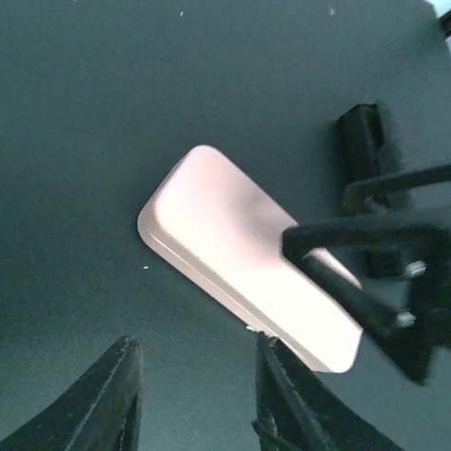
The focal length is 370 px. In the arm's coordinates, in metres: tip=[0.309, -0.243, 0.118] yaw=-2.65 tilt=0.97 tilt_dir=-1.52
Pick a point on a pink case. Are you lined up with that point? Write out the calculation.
Pink case: at (209, 221)
Where the gripper would land, going straight down: (87, 365)
Error right in the image: about 0.051 m
Error up in the image: about 0.078 m
Image right, in the arm's axes = (cos(yaw), sin(yaw)) = (cos(-2.65), sin(-2.65)) = (-0.882, -0.472)
Image up, in the arm's axes = (-sin(yaw), cos(yaw)) = (0.472, -0.882)
Move = error right * image right + error up * image up = 0.051 * (-0.882, -0.472) + 0.078 * (0.472, -0.882) = (-0.008, -0.093) m
Goal = tip + move = (0.309, -0.243) + (-0.008, -0.093) = (0.301, -0.336) m
Length of the move = sqrt((-0.008)^2 + (-0.093)^2) = 0.093 m
Lined up (within 0.02 m)? 0.093 >= 0.02, so no
